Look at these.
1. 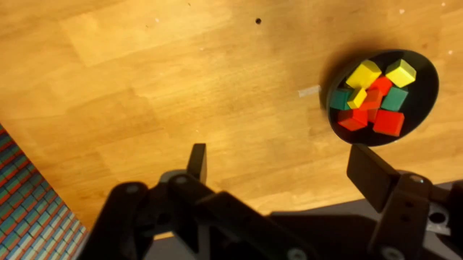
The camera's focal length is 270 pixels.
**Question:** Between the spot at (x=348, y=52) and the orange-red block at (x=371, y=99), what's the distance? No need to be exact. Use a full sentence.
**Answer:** From the spot at (x=348, y=52) to the orange-red block at (x=371, y=99) it is 4 inches.

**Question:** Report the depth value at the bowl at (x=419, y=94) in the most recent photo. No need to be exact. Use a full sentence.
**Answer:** The bowl at (x=419, y=94) in the most recent photo has a depth from the camera of 18 inches.

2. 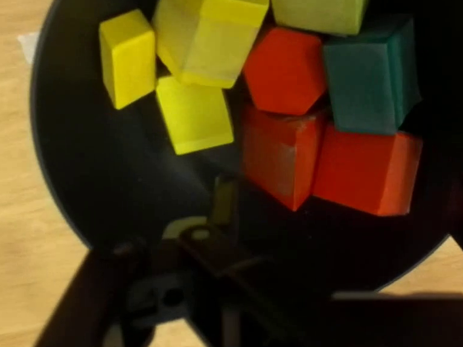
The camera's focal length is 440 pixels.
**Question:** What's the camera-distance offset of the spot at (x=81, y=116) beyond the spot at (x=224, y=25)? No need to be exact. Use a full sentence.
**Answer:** Along the optical axis, the spot at (x=81, y=116) lies beyond the spot at (x=224, y=25) by 1 inch.

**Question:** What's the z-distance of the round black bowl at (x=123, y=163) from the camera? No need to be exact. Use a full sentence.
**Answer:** Measured from the camera, the round black bowl at (x=123, y=163) is 8 inches away.

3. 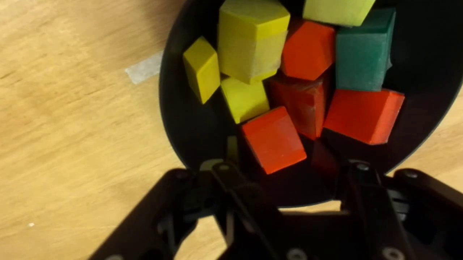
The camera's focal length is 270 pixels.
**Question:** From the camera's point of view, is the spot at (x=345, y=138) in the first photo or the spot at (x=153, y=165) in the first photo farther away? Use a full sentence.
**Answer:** Ranking the spot at (x=153, y=165) in the first photo and the spot at (x=345, y=138) in the first photo by depth, the farther comes out as the spot at (x=153, y=165) in the first photo.

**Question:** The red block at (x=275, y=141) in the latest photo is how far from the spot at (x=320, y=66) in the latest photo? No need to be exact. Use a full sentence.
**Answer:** Taking depth into account, the spot at (x=320, y=66) in the latest photo and the red block at (x=275, y=141) in the latest photo are 2 inches apart.

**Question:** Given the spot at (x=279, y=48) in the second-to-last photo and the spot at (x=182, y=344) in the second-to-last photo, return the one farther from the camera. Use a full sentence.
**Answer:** Given the spot at (x=279, y=48) in the second-to-last photo and the spot at (x=182, y=344) in the second-to-last photo, the farther one from the lens is the spot at (x=182, y=344) in the second-to-last photo.

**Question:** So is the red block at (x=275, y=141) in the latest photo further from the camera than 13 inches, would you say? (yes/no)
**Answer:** no

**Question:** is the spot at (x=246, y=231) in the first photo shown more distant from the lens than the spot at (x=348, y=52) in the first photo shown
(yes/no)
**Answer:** no

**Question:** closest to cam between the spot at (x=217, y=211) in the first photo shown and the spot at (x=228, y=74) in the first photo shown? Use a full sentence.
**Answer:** Out of the spot at (x=217, y=211) in the first photo shown and the spot at (x=228, y=74) in the first photo shown, closest to the camera is the spot at (x=217, y=211) in the first photo shown.

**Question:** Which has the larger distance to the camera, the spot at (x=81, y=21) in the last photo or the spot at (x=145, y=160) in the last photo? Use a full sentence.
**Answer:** Comparing the spot at (x=145, y=160) in the last photo and the spot at (x=81, y=21) in the last photo, the more distant object is the spot at (x=145, y=160) in the last photo.

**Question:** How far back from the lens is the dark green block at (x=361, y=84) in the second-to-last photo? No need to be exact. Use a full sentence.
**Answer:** Relative to the camera, the dark green block at (x=361, y=84) in the second-to-last photo sits at a depth of 7 inches.

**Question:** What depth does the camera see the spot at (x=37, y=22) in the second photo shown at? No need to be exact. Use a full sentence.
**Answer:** Measured from the camera, the spot at (x=37, y=22) in the second photo shown is 8 inches away.

